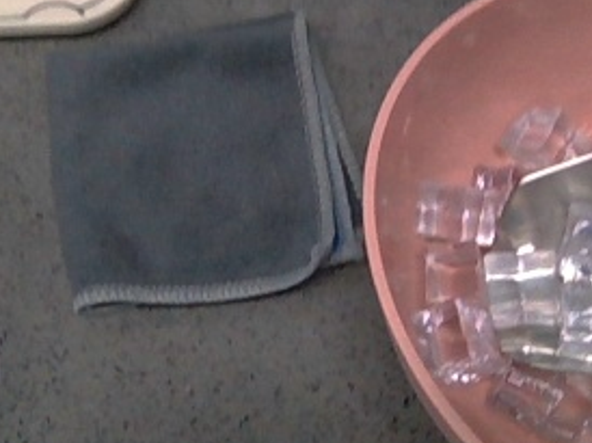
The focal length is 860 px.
- camera proximity the spot at (37, 128) vs the spot at (558, 307): the spot at (558, 307)
- the spot at (195, 115) depth from viewpoint: 365 mm
- the spot at (111, 173) range from camera: 353 mm
- the spot at (24, 42)/the spot at (286, 256) closer to camera: the spot at (286, 256)
- Euclidean the spot at (24, 42)–the spot at (195, 115): 97 mm
- Distance (the spot at (65, 44), the spot at (286, 256)): 153 mm
- the spot at (65, 44) depth: 393 mm
